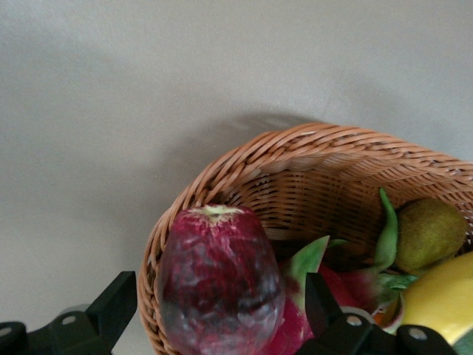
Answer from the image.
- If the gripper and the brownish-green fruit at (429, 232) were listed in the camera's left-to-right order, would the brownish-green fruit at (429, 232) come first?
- No
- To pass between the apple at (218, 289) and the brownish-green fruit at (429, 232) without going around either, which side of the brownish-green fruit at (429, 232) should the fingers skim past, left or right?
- Left
